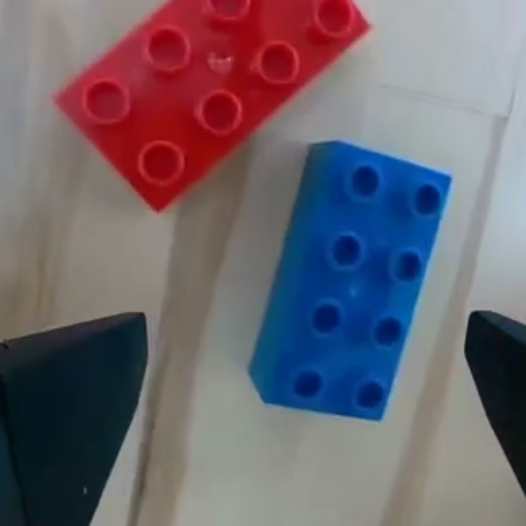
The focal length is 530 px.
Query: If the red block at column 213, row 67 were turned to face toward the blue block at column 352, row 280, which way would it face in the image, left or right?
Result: Right.
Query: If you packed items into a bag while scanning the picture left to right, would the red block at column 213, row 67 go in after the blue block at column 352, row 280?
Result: No.
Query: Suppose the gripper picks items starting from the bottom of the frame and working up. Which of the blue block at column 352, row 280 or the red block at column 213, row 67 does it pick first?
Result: The blue block.
